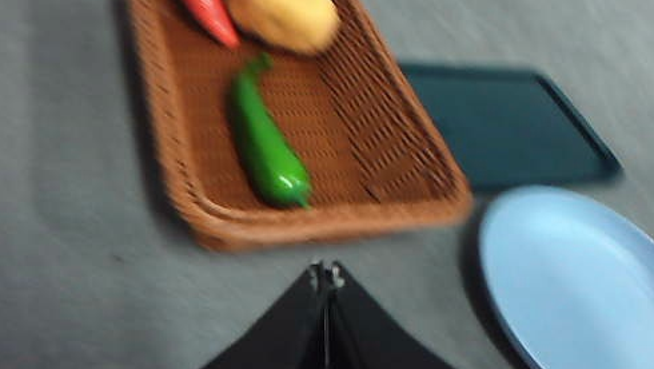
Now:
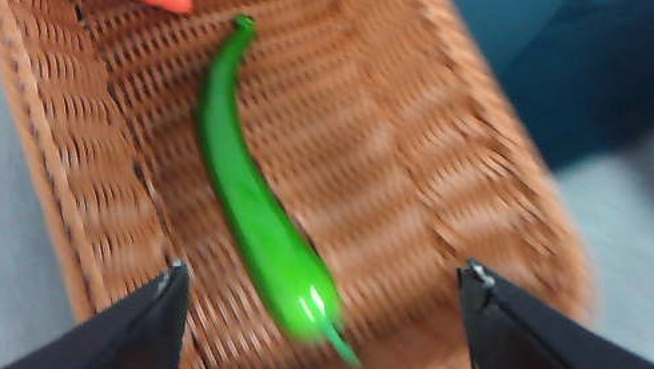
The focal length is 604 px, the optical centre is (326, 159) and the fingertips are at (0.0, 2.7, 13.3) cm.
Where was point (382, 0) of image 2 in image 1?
[358, 66]
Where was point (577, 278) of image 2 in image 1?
[459, 196]
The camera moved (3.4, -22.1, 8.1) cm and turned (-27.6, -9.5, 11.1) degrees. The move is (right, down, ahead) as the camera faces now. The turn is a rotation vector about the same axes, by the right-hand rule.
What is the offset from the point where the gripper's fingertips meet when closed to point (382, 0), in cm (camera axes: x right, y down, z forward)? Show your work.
Match in image 1: (358, 66)
Lens distortion: small
Corrected for the turn = (358, 66) rotated by (27.6, 9.5, -11.1) degrees = (424, -309)
Parallax in y = -309 - 0 = -309 px
Pixels from centre = -309 - 159 = -468 px
Depth = (focal length × move down - pixels from centre × move ahead) / parallax = (604 × (-22.1) - (-468) × 8.1) / (-309) = (-13348.4 - (-3790.8)) / (-309) = -9557.6 / (-309) = 30.9 cm
Right of the camera = (x - centre x) × depth / focal length = (382 - 326) × 30.9 / 604 = 2.9 cm
Down from the camera = (y - centre y) × depth / focal length = (0 - 159) × 30.9 / 604 = -8.1 cm
Offset = (right, down, depth) - fingertips = (2.9, -8.1, 30.9) - (0.0, 2.7, 13.3) = (2.9, -10.8, 17.6) cm
Between the fingers? no
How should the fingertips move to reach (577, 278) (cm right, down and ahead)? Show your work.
Match in image 1: (459, 196)
Lens distortion: small
Corrected for the turn = (459, 196) rotated by (27.6, 9.5, -11.1) degrees = (565, -160)
Parallax in y = -160 - 278 = -438 px
Pixels from centre = -160 - 159 = -319 px
Depth = (focal length × move down - pixels from centre × move ahead) / parallax = (604 × (-22.1) - (-319) × 8.1) / (-438) = (-13348.4 - (-2583.9)) / (-438) = -10764.5 / (-438) = 24.6 cm
Right of the camera = (x - centre x) × depth / focal length = (577 - 326) × 24.6 / 604 = 10.2 cm
Down from the camera = (y - centre y) × depth / focal length = (278 - 159) × 24.6 / 604 = 4.8 cm
Offset = (right, down, depth) - fingertips = (10.2, 4.8, 24.6) - (0.0, 2.7, 13.3) = (10.2, 2.1, 11.3) cm
Between the fingers? no
